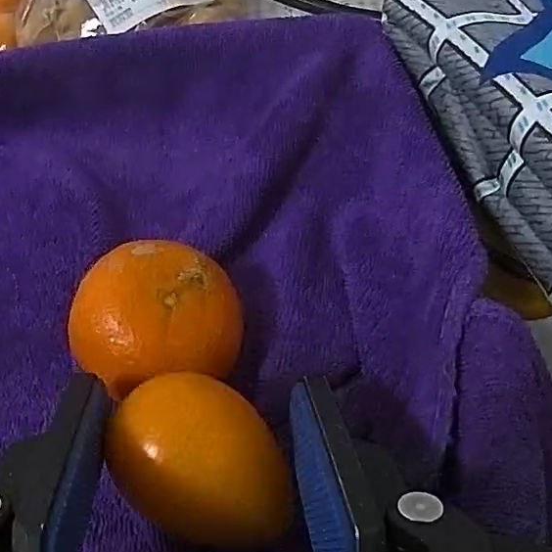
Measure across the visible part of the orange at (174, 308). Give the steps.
Real span ≈ 4.1 cm
Edge pixels: (68, 331), (237, 296)
Apparent span = sqrt((237 - 68)^2 + (331 - 296)^2) = 173 px
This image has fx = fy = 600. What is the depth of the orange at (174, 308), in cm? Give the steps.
Distance from the camera = focal length * real span / apparent span = 600 * 4.1 / 173 = 14.2 cm
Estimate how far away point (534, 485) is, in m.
0.091
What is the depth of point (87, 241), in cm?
18.8
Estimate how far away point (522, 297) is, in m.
0.159
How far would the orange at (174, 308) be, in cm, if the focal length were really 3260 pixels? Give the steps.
Distance from the camera = focal length * real span / apparent span = 3260 * 4.1 / 173 = 77.3 cm
